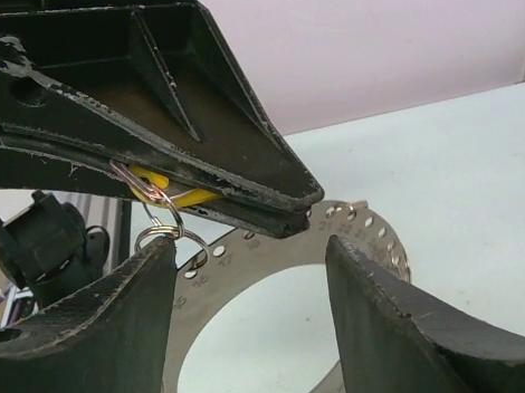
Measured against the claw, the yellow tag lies left.
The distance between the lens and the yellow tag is 13.4 cm.
